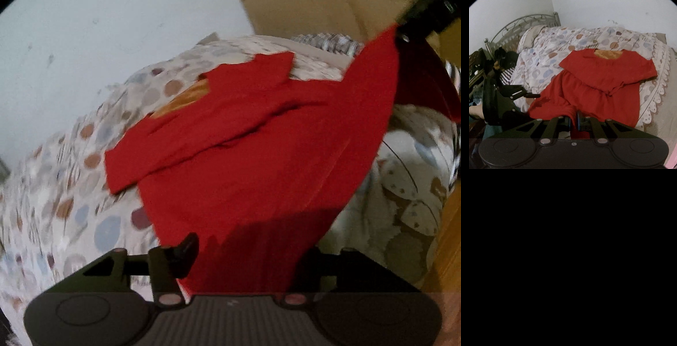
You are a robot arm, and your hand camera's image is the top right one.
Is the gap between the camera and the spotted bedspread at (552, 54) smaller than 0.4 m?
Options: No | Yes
No
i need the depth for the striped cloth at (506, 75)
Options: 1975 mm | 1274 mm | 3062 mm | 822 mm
822 mm
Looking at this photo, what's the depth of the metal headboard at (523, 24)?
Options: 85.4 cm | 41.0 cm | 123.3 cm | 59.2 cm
123.3 cm
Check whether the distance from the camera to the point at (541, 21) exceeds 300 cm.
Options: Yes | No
No
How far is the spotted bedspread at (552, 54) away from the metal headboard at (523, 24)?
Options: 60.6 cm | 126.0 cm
126.0 cm
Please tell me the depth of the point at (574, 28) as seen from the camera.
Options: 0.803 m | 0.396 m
0.803 m
